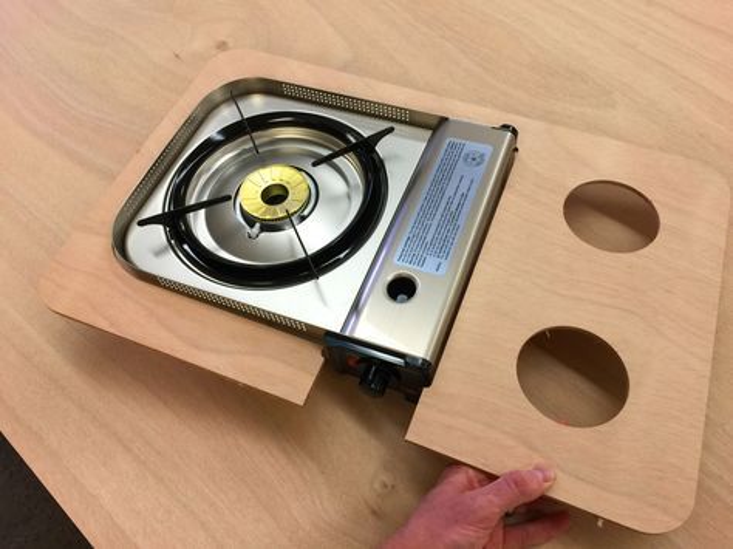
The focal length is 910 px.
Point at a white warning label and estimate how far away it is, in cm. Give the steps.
Pixel: (444, 206)
Edge pixels: (416, 268), (472, 143)
Size in the image = √((472 - 416)² + (268 - 143)²) = 137 px
Real size ≈ 13.0 cm
Distance from the camera = focal length · real size / size in the image = 910 · 13.0 / 137 = 86.4 cm
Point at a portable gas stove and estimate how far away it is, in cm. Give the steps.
Pixel: (323, 221)
Edge pixels: (135, 190), (478, 246)
Size in the image = √((478 - 135)² + (246 - 190)²) = 348 px
Real size ≈ 33.9 cm
Distance from the camera = focal length · real size / size in the image = 910 · 33.9 / 348 = 88.6 cm
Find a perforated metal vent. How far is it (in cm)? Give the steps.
Pixel: (232, 305)
Edge pixels: (156, 279), (306, 328)
Size in the image = √((306 - 156)² + (328 - 279)²) = 158 px
Real size ≈ 14.4 cm
Distance from the camera = focal length · real size / size in the image = 910 · 14.4 / 158 = 82.9 cm
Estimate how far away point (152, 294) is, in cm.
86.6
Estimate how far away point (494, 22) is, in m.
1.116
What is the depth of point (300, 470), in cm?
84.0
